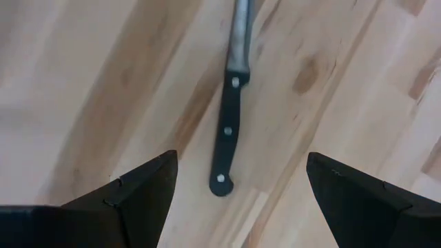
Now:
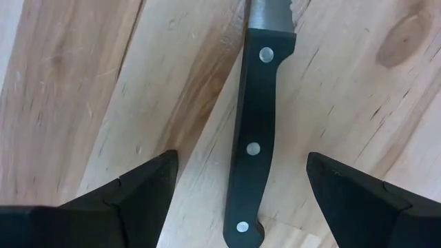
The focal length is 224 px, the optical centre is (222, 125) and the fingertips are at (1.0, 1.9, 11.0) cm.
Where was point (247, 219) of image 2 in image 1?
[224, 173]
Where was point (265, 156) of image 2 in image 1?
[234, 135]
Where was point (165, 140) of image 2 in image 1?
[174, 133]
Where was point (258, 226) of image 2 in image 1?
[230, 180]
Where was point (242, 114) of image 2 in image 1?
[222, 113]
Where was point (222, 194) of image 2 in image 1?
[208, 164]
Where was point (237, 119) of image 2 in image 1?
[219, 116]
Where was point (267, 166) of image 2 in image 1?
[234, 141]
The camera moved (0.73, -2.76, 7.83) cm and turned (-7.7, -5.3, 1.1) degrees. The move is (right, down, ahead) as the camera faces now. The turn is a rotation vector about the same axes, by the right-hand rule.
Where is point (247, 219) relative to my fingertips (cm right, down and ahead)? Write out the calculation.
Match in image 1: (224, 173)
Lens distortion: small
Without the rotation = (224, 173) rotated by (7.7, 5.3, -1.1) degrees = (245, 142)
Shift in y = 142 - 219 = -77 px
Pixels from centre = 142 - 125 = 17 px
Depth = (focal length * move down - pixels from centre * move ahead) / shift = (224 * (-2.76) - 17 * 7.83) / (-77) = (-618.24 - 133.11) / (-77) = -751.35 / (-77) = 9.8 cm
Right of the camera = (x - centre x) * depth / focal length = (247 - 222) * 9.8 / 224 = 1.1 cm
Down from the camera = (y - centre y) * depth / focal length = (219 - 125) * 9.8 / 224 = 4.1 cm
From the fingertips = (right, down, depth) - fingertips = (1.1, 4.1, 9.8) - (1.0, 1.9, 11.0) = (0.1, 2.2, -1.2) cm
Between the fingers? maybe
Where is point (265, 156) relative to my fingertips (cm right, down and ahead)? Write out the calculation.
Match in image 1: (234, 135)
Lens distortion: small
Without the rotation = (234, 135) rotated by (7.7, 5.3, -1.1) degrees = (255, 104)
Shift in y = 104 - 156 = -52 px
Pixels from centre = 104 - 125 = -21 px
Depth = (focal length * move down - pixels from centre * move ahead) / shift = (224 * (-2.76) - (-21) * 7.83) / (-52) = (-618.24 - (-164.43)) / (-52) = -453.81 / (-52) = 8.7 cm
Right of the camera = (x - centre x) * depth / focal length = (265 - 222) * 8.7 / 224 = 1.7 cm
Down from the camera = (y - centre y) * depth / focal length = (156 - 125) * 8.7 / 224 = 1.2 cm
From the fingertips = (right, down, depth) - fingertips = (1.7, 1.2, 8.7) - (1.0, 1.9, 11.0) = (0.7, -0.7, -2.3) cm
Between the fingers? maybe
